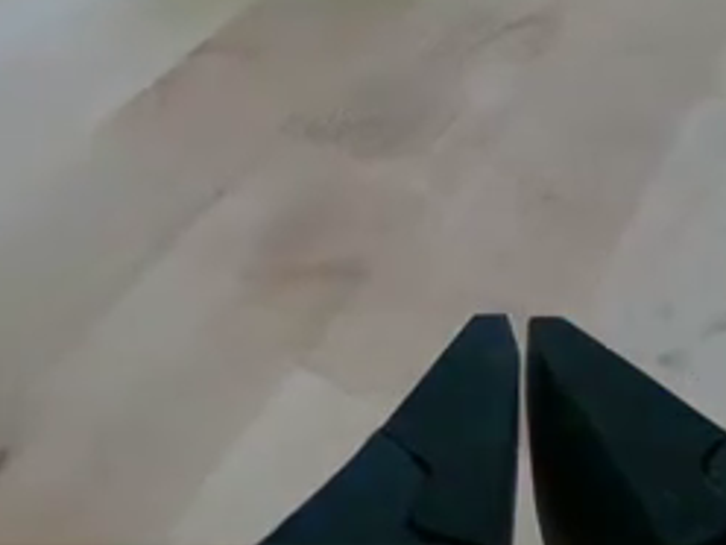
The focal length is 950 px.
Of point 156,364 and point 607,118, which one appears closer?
point 156,364

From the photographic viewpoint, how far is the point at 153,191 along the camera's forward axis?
24.3 centimetres

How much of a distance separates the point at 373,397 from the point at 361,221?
50mm

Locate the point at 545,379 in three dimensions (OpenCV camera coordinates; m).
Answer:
(0.017, 0.010, 0.090)

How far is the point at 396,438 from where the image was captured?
0.249ft

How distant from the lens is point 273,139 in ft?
0.83

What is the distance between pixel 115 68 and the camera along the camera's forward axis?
27.8 centimetres

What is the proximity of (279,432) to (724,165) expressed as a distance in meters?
0.13

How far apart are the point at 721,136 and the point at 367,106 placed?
0.10 m

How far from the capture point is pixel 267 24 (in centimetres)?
29.0

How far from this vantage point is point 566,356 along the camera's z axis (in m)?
0.09

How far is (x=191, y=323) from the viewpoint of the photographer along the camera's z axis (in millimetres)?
214

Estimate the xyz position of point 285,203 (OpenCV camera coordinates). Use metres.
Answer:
(-0.019, -0.017, 0.237)

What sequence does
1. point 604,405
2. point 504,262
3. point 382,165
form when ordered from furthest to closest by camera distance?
point 382,165, point 504,262, point 604,405

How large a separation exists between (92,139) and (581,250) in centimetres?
13.2

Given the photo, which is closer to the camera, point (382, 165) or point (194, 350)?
point (194, 350)

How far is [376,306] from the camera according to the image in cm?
21.4

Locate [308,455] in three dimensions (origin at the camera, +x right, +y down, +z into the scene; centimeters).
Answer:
(-1.0, 3.5, 19.0)

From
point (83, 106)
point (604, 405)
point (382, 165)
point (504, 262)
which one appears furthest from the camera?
point (83, 106)

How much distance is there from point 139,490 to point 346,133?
10.9 cm

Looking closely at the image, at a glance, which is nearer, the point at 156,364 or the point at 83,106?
the point at 156,364

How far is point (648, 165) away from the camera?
0.24 m

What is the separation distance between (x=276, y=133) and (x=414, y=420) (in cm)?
18.5
